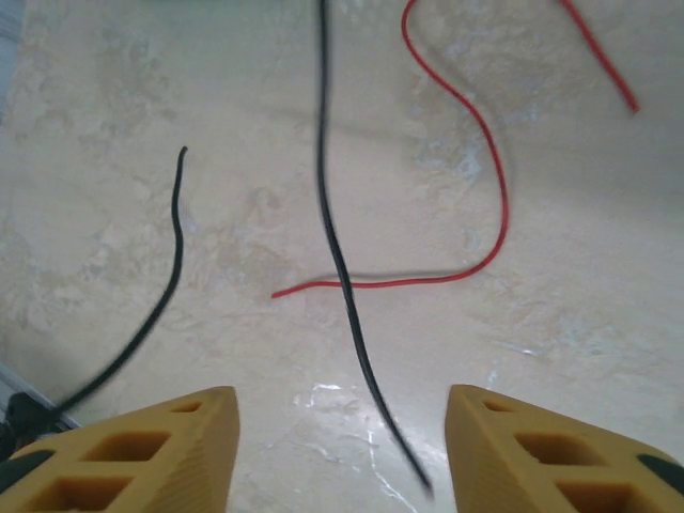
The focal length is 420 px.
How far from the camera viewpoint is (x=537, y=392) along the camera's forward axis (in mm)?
226

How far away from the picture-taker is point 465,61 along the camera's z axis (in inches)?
9.94

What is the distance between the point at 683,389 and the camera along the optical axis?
0.651 feet

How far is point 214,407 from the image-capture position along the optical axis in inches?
3.16

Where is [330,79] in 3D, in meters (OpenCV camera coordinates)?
(-0.006, -0.122, 0.294)

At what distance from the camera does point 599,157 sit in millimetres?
219

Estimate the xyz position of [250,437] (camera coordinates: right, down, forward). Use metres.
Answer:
(-0.065, 0.135, 0.308)

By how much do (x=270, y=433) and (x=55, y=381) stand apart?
0.26 m

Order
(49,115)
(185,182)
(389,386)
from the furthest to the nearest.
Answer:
(49,115)
(185,182)
(389,386)

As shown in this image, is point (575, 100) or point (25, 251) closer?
point (575, 100)

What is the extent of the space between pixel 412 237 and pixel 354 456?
0.478 ft

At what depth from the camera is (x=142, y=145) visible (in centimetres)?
37.7

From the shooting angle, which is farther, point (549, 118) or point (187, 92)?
point (187, 92)

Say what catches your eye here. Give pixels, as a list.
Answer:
- red cable [504,197]
- black cable [340,267]

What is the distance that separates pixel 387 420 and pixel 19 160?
0.48 metres

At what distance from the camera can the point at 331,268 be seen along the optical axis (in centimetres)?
28.5

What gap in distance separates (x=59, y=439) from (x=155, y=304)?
12.22 inches

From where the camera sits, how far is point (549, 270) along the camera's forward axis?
0.23 meters
